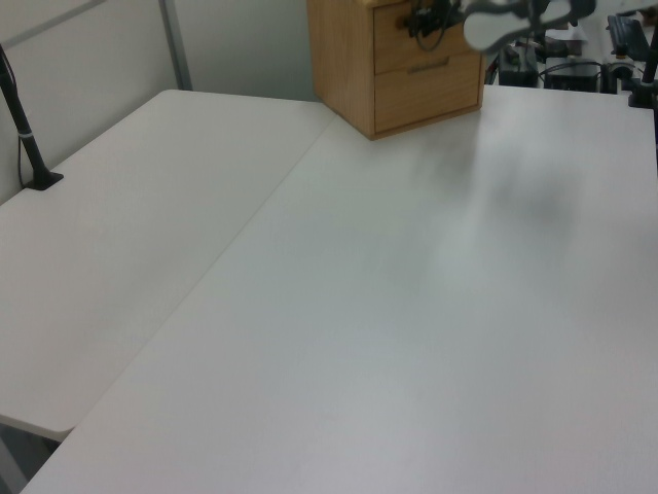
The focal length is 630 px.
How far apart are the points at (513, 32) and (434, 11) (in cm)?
26.7
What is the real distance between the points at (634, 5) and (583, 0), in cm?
7.8
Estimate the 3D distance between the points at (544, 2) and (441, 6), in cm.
29.9
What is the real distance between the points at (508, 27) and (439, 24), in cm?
31.3
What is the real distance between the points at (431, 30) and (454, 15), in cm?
13.1
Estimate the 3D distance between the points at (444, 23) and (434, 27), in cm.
5.3
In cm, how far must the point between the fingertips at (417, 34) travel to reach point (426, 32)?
1.9
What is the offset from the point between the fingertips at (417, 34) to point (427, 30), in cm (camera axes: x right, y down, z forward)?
2.0, -0.7, -0.8
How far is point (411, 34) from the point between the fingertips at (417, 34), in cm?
3.0
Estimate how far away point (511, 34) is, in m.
1.103
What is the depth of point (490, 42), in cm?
113.4
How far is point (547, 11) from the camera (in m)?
1.036
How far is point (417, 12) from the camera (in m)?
1.326
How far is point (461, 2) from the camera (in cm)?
124.0
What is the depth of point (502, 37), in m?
1.117
